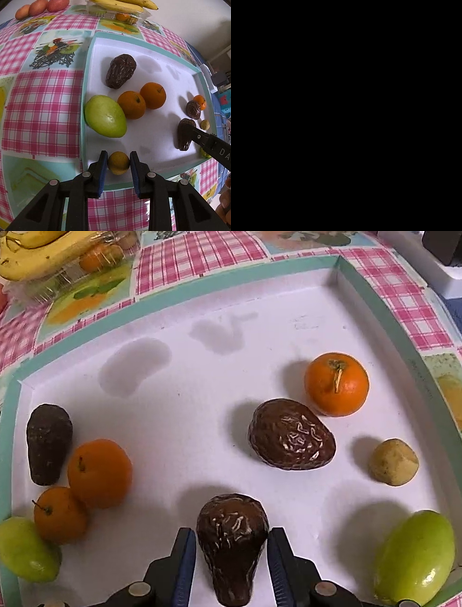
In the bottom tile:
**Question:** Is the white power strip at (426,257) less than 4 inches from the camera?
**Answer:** No.

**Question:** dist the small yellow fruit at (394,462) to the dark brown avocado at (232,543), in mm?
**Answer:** Somewhere around 87 millimeters.

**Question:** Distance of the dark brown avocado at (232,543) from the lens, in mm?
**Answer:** Depth: 111 millimeters.

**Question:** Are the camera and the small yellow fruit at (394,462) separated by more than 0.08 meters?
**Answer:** Yes.

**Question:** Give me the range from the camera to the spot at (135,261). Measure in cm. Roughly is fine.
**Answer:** Maybe 27 centimeters.

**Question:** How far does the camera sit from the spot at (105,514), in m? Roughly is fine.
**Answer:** About 0.15 meters.

